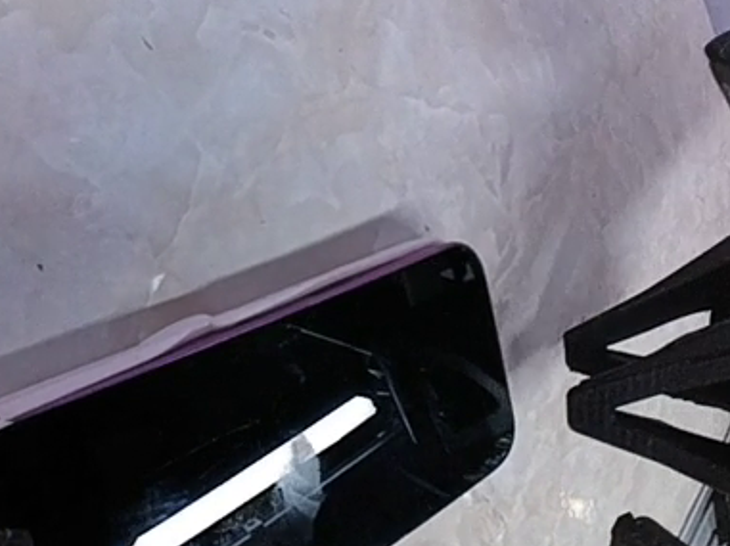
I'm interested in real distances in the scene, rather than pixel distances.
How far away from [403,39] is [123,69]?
99mm

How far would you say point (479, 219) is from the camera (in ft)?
0.75

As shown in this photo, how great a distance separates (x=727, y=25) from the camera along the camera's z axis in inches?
20.00

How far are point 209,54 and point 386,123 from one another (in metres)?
0.06

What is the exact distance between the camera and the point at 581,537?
0.27 metres

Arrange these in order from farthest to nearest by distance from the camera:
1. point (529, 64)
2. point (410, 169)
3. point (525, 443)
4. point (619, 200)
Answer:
point (619, 200) > point (529, 64) > point (525, 443) > point (410, 169)

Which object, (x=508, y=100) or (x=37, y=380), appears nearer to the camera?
(x=37, y=380)

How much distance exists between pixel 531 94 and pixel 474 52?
0.125 feet

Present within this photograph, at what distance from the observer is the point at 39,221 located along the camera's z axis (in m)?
0.13

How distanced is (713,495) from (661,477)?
0.10 meters

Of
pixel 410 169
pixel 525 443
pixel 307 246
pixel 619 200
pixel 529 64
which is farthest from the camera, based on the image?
pixel 619 200

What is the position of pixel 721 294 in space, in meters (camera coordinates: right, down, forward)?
(0.121, 0.008, 0.209)

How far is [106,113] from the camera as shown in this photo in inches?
5.55

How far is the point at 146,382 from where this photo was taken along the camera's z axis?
0.13 metres

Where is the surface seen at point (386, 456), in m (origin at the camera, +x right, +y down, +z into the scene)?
(0.006, 0.047, 0.171)

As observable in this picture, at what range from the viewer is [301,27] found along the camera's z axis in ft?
0.60

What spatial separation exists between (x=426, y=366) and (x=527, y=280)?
0.266 feet

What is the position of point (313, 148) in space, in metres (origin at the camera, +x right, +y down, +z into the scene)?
(-0.014, -0.034, 0.182)

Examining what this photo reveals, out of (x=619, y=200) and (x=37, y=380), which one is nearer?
(x=37, y=380)

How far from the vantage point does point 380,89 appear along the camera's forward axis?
0.20m

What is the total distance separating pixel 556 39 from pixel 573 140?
46 millimetres

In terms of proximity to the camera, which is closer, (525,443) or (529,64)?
(525,443)

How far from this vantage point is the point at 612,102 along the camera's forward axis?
31.2 centimetres
